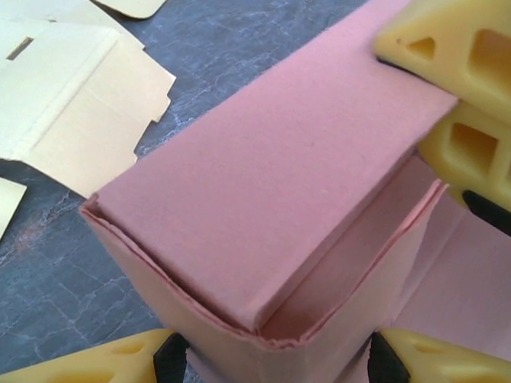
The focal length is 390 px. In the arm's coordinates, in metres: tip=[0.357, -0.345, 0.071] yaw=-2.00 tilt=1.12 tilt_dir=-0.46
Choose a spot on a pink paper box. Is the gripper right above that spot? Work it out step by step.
Pink paper box: at (287, 162)
Where the gripper would land: (277, 346)
Error right in the image: about -0.001 m
Error up in the image: about 0.015 m
Image right, in the arm's axes = (cos(yaw), sin(yaw)) = (cos(-2.00), sin(-2.00)) = (-0.416, -0.909)
Image up, in the arm's axes = (-sin(yaw), cos(yaw)) = (0.909, -0.416)
Move = error right * image right + error up * image up = -0.001 * (-0.416, -0.909) + 0.015 * (0.909, -0.416) = (0.014, -0.005) m
Target = tip + move = (0.357, -0.345) + (0.014, -0.005) = (0.371, -0.350) m
Distance to move = sqrt(0.014^2 + (-0.005)^2) = 0.015 m
Lined up (within 0.02 m)? 0.015 < 0.02, so yes
